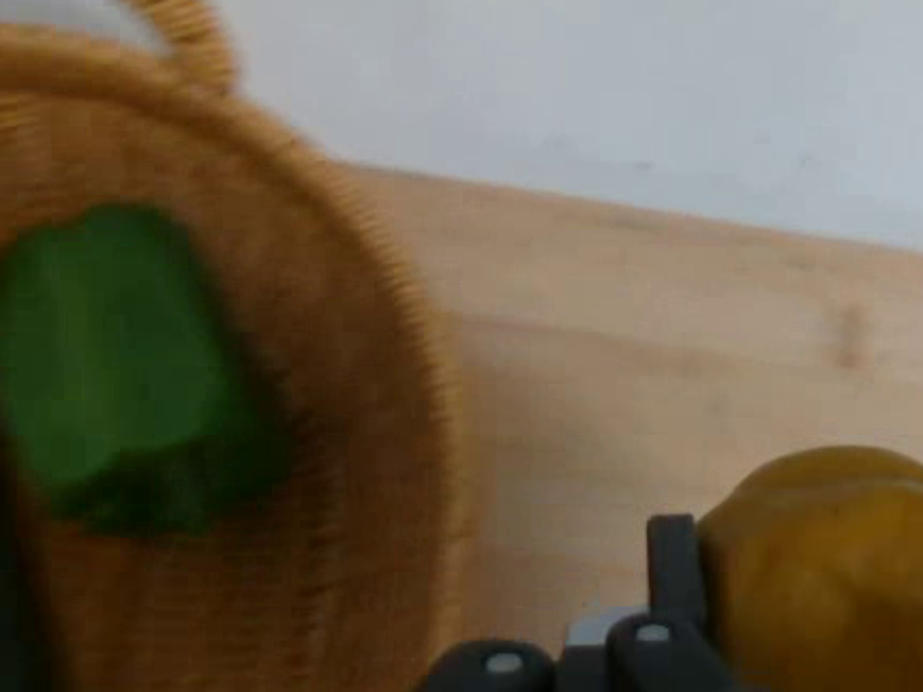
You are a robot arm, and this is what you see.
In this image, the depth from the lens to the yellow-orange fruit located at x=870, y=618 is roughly 171 mm.
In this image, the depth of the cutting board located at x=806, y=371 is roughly 393 mm.
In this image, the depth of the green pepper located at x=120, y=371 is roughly 338 mm.
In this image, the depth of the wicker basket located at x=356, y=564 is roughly 377 mm.
